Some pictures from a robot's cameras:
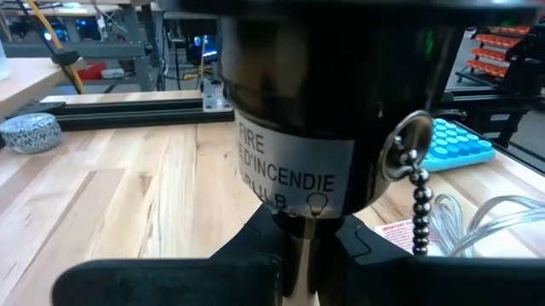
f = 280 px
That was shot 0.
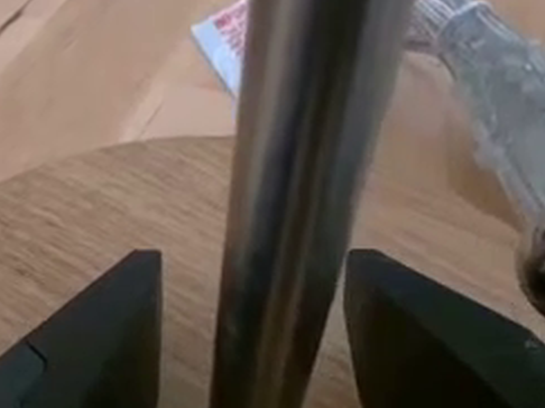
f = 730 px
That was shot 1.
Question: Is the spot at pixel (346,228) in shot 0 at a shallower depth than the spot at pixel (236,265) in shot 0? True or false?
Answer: False.

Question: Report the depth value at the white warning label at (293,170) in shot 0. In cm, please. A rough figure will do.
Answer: ~6 centimeters.

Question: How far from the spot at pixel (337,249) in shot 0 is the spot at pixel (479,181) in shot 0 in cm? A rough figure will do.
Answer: ~34 centimeters.

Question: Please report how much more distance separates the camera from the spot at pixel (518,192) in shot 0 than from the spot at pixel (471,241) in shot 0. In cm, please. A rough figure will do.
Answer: ~6 centimeters.

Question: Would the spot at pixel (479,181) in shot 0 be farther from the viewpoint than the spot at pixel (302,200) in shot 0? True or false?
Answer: True.

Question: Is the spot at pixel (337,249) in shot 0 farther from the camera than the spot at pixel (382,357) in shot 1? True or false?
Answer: False.

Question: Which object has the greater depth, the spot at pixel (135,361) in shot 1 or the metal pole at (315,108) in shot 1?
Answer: The spot at pixel (135,361) in shot 1.

